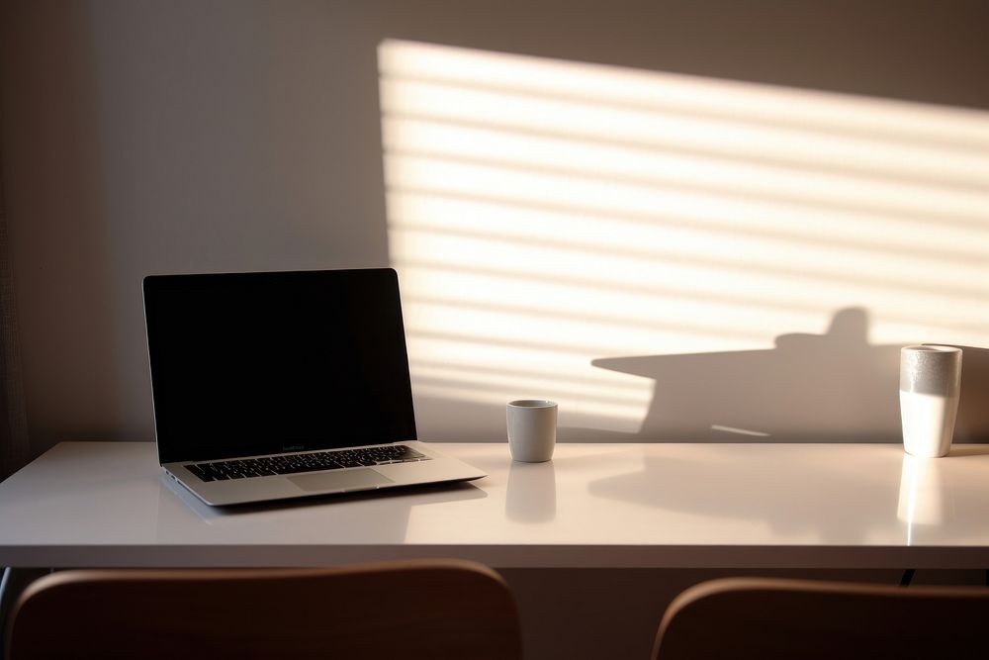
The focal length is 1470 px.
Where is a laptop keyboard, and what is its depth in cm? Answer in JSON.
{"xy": [306, 462], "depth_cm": 163.3}
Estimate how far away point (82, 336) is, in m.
1.81
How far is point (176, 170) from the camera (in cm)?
178.7
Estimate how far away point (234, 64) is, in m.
1.77
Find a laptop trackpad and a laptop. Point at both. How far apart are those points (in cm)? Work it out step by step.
Laptop trackpad: at (340, 480), depth ≈ 157.8 cm
Laptop: at (285, 384), depth ≈ 168.6 cm
Offset in the image plane ≈ 12.4 cm
Depth offset = 168.6 − 157.8 = 10.8 cm
Straight-line distance = √(offset in the image plane² + depth offset²) = √(12.4² + 10.8²) = 16.4 cm
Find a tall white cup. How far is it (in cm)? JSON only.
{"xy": [929, 398], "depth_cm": 172.1}
